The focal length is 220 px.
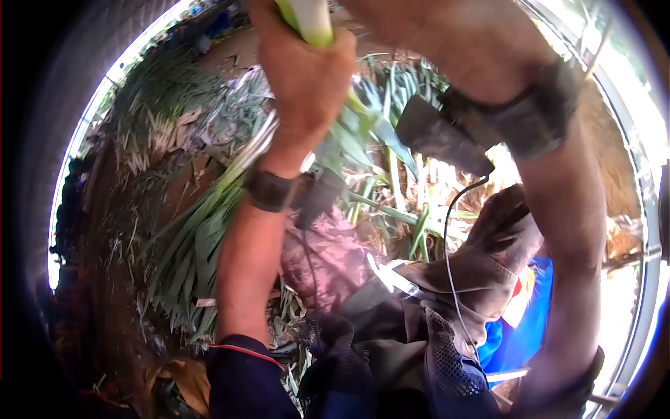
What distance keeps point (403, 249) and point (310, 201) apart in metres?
0.633

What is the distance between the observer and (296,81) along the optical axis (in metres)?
0.132

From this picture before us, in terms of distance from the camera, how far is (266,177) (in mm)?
176

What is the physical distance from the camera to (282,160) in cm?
17.1

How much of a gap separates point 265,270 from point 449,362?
28.2cm

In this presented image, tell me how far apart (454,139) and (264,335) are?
28.6cm

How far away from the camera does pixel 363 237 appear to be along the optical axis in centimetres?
78.3

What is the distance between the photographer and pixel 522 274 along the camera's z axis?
0.594 meters

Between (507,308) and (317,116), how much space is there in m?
0.848

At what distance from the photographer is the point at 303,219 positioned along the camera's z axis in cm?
22.9

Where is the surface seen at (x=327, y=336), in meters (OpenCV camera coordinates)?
(-0.046, 0.257, 0.392)

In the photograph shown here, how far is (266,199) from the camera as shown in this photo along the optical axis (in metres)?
0.183

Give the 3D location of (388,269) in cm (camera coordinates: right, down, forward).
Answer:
(8.2, 12.1, 44.9)

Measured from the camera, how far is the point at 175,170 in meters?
1.189

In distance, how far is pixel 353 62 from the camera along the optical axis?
0.432 ft

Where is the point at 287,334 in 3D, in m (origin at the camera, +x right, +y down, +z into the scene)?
(-0.264, 0.510, 0.766)

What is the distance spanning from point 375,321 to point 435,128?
0.417 meters
